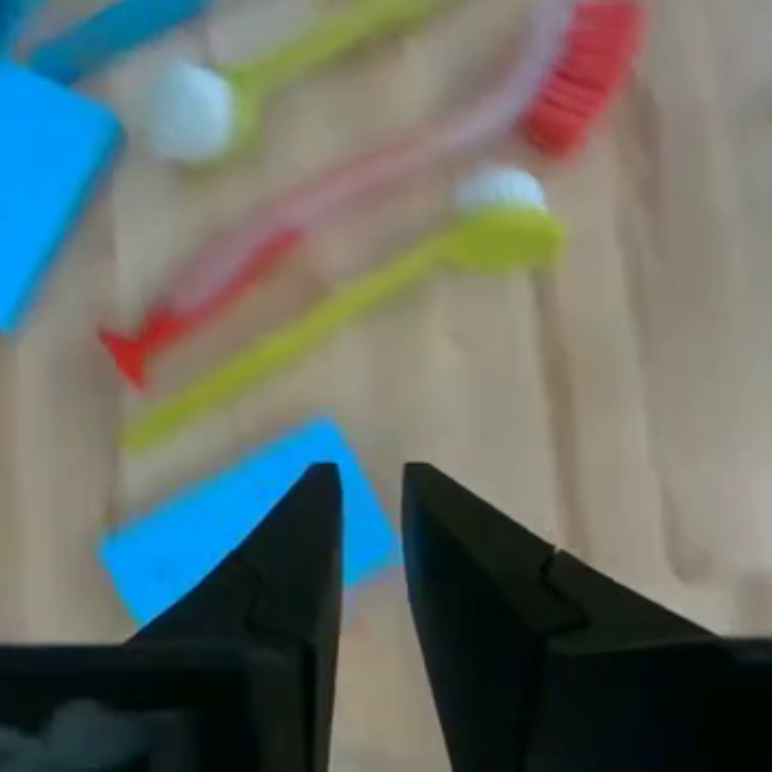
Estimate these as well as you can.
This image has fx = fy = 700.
If a right-to-left scan line sweeps across the photo, does it pass the gripper after or before the light blue sponge at pixel (28, 146)? Answer in JSON.
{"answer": "before"}
Would the NumPy slice img[:, :img.shape[1] // 2] include the yellow brush at pixel (505, 236)? Answer in JSON.
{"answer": "no"}
Drawing a vertical divider line midway between the red brush at pixel (562, 82) and the light blue sponge at pixel (28, 146), which side of it is the red brush at pixel (562, 82) on, left or right? Answer in JSON.
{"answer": "right"}
For a person standing where the camera is and facing the same way, which hand, right or left, is farther from the red brush at pixel (562, 82)? Answer in JSON.
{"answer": "left"}
